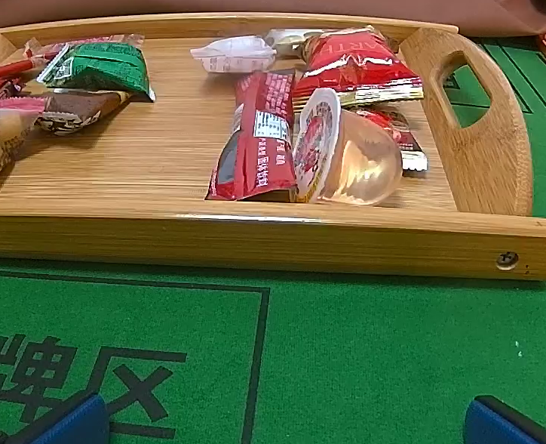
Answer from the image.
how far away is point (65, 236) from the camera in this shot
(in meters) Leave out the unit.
0.20
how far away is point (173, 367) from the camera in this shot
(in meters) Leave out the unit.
0.17
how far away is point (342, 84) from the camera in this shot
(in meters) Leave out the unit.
0.27
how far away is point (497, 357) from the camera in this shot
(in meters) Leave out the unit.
0.17
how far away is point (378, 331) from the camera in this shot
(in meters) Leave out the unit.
0.18
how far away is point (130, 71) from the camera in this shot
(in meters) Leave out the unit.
0.30
